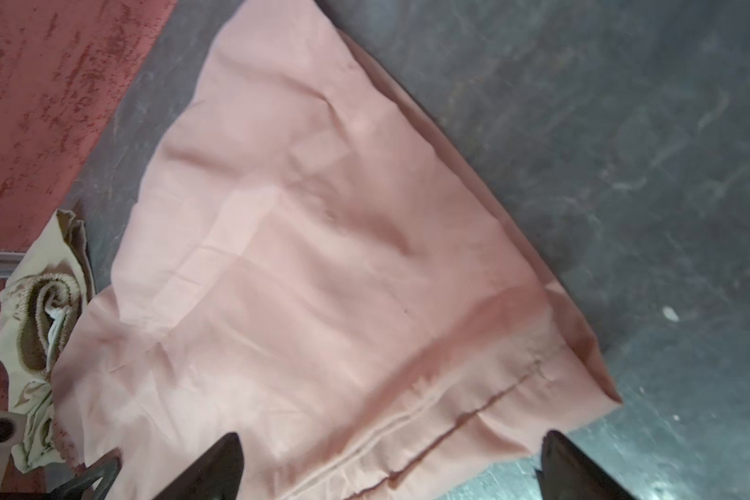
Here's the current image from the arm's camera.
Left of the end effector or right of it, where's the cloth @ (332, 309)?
To reach the cloth @ (332, 309), the hand has to go left.

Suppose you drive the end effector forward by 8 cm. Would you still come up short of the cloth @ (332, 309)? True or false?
True

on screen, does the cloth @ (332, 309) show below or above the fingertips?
In the image, the cloth @ (332, 309) is above the fingertips.

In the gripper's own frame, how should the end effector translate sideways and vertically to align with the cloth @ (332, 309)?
The sideways and vertical offset from the gripper's axis to the cloth @ (332, 309) is 3.4 cm to the left and 2.8 cm down.

